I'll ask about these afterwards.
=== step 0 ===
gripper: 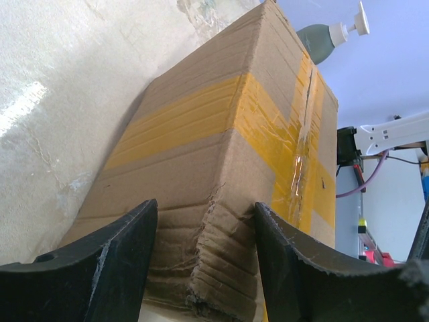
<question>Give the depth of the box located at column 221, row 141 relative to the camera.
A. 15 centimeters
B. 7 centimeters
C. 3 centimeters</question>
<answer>A</answer>
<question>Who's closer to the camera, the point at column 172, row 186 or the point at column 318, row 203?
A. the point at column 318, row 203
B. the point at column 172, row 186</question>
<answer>B</answer>
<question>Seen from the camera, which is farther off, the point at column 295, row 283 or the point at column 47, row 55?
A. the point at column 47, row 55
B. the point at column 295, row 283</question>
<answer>A</answer>
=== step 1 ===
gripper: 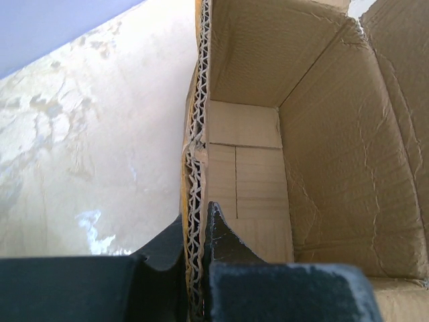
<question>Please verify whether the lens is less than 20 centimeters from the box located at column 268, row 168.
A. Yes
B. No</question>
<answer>B</answer>
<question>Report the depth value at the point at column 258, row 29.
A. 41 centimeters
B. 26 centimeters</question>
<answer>B</answer>
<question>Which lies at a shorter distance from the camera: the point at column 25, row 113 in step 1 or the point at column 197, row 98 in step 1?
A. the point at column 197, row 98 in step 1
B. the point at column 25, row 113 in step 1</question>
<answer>A</answer>
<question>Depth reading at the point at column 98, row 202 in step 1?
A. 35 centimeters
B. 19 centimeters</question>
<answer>A</answer>
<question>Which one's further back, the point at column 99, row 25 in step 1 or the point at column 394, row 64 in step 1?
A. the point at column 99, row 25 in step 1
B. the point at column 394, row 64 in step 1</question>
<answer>A</answer>
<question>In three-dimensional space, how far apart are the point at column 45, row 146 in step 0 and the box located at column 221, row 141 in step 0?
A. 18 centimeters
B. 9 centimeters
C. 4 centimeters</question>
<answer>A</answer>
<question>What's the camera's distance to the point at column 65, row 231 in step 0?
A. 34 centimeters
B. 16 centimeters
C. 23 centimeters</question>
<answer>C</answer>
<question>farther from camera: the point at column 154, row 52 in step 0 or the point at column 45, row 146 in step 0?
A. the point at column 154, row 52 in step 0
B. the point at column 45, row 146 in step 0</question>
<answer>A</answer>
